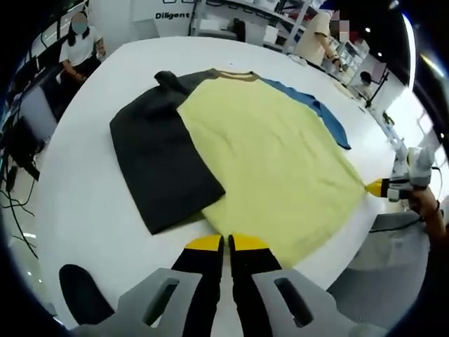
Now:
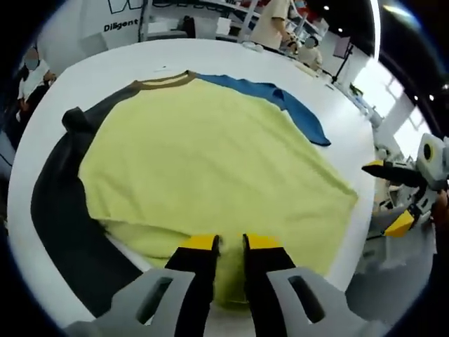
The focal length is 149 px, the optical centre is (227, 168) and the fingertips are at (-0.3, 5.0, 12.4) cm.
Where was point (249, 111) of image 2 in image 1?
[295, 112]
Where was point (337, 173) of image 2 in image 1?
[353, 169]
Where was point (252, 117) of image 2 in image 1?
[297, 117]
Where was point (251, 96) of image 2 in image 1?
[297, 101]
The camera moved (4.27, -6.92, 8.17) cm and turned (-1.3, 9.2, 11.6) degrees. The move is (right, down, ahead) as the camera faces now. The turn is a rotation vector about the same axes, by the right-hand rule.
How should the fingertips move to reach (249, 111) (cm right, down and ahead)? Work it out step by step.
In image 1: (295, 112)
Lens distortion: too large to triangulate
Estimated depth ≈ 24.8 cm
Right of the camera ≈ 3.8 cm
Down from the camera ≈ -10.0 cm
From the fingertips = (right, down, depth) − fingertips = (3.8, -10.0, 24.8) − (-0.3, 5.0, 12.4) = (4.1, -15.0, 12.4) cm
Between the fingers? no
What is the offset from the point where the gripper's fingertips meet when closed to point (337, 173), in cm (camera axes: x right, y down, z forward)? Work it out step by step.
In image 1: (353, 169)
Lens distortion: too large to triangulate
Estimated depth ≈ 22.6 cm
Right of the camera ≈ 20.6 cm
Down from the camera ≈ 1.0 cm
From the fingertips = (right, down, depth) − fingertips = (20.6, 1.0, 22.6) − (-0.3, 5.0, 12.4) = (20.9, -4.0, 10.2) cm
Between the fingers? no
